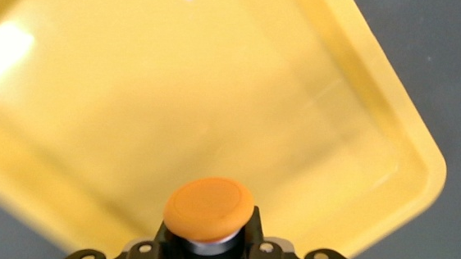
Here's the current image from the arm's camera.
Question: Hey, quick question: would the orange-yellow cap seen at [207, 209] be narrow enough for the gripper if the fingers open to 0.8 inches? Format: JSON
Answer: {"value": false}

Question: Assuming the yellow tray seen at [149, 56] stays put, should the orange-yellow cap seen at [207, 209] be carried down or up in the picture to reach it? Format: JSON
Answer: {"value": "up"}

Question: Does the orange-yellow cap seen at [207, 209] lie closer to the camera than the yellow tray seen at [149, 56], or farther from it? Format: JSON
Answer: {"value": "closer"}

Question: Move the yellow tray seen at [149, 56], not the camera: which way, horizontally, gets it centred in the image? Format: JSON
Answer: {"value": "right"}

